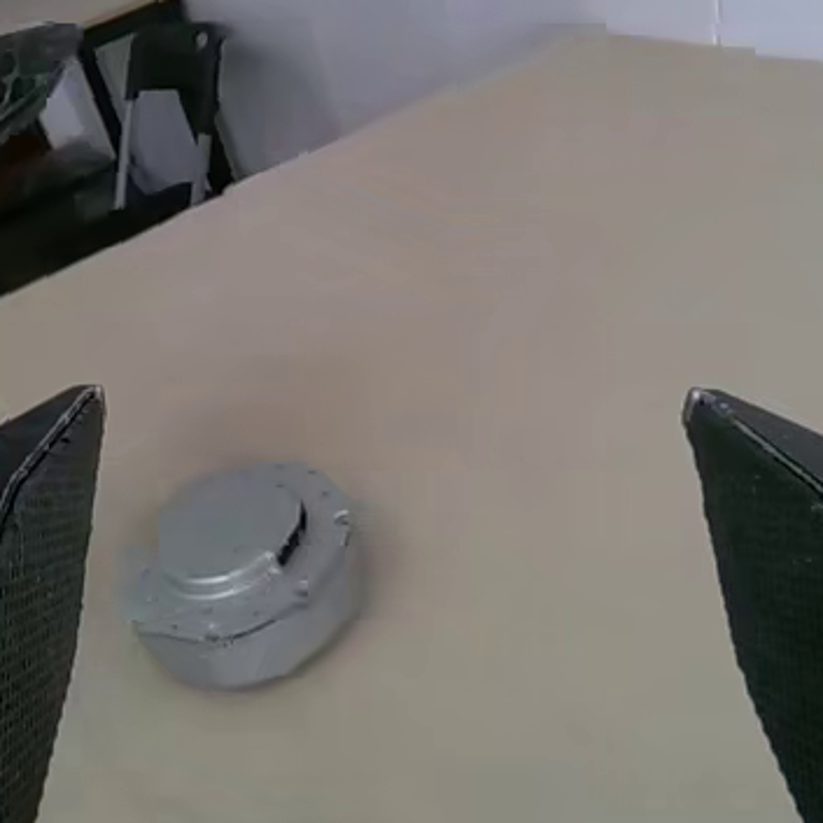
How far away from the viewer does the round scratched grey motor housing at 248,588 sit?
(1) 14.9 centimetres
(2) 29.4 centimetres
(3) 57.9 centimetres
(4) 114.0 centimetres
2
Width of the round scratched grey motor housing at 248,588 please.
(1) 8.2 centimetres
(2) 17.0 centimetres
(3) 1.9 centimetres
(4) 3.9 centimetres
1
